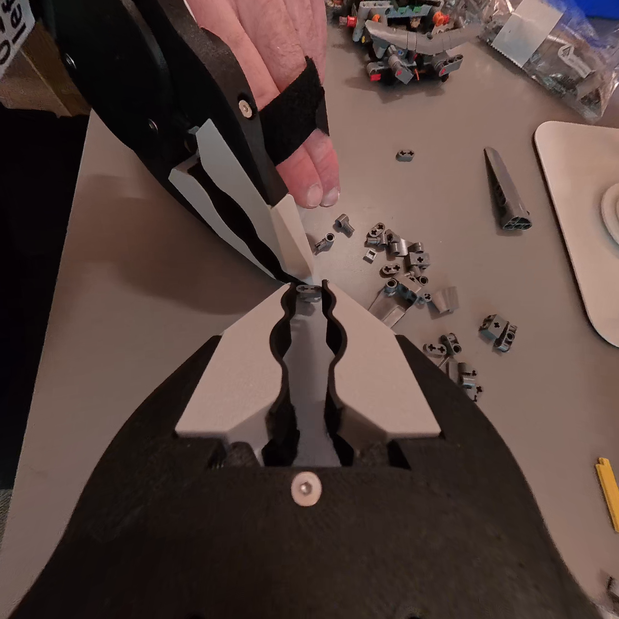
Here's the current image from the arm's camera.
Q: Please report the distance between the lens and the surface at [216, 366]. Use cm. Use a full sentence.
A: The surface at [216, 366] sits 8.1 cm from the camera.
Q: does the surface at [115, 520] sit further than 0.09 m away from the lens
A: no
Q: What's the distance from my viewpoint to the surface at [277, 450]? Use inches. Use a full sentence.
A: In camera coordinates, the surface at [277, 450] has a depth of 6.1 in.
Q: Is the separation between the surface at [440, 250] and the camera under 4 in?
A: no
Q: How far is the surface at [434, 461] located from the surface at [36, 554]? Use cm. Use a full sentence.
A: distance from the surface at [434, 461] to the surface at [36, 554] is roughly 19.7 cm
